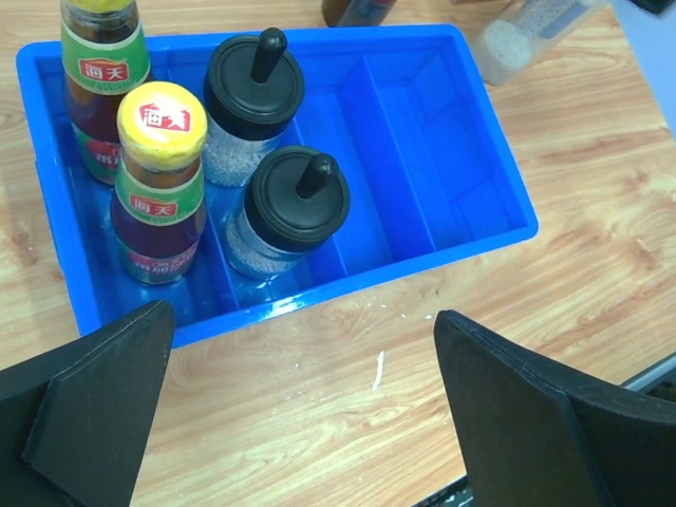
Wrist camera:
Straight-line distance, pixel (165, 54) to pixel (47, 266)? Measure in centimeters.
Just about 16.8 cm.
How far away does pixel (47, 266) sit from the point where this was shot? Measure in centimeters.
Close to 30.5 cm.
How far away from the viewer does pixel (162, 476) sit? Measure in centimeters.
Pixel (162, 476) sits about 30.3 cm away.
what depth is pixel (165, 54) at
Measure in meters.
Close to 0.295 m.
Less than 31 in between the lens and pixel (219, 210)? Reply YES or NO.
YES.
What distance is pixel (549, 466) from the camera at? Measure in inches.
3.1 in from the camera.
